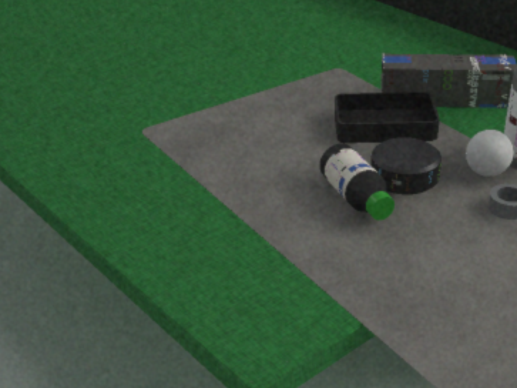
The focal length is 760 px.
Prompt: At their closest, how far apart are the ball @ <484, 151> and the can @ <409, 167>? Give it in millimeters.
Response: Approx. 33 mm

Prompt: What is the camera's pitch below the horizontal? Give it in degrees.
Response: Approx. 33°

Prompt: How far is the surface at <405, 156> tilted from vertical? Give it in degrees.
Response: Approx. 90°

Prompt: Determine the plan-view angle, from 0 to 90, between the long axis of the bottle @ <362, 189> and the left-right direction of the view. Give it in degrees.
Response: Approx. 68°

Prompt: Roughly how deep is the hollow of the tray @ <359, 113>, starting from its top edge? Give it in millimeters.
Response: Approx. 24 mm

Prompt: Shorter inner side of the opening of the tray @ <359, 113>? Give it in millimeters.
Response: Approx. 85 mm

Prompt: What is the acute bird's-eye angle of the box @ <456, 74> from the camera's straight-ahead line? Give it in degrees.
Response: Approx. 82°

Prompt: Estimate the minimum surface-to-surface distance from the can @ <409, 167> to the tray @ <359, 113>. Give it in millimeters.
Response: Approx. 48 mm

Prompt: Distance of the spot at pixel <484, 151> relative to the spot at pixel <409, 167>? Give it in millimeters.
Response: Approx. 95 mm

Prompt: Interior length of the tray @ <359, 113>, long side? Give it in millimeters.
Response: Approx. 129 mm

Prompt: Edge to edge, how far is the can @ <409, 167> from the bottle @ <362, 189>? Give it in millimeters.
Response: Approx. 9 mm

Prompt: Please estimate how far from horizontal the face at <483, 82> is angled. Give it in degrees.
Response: Approx. 90°

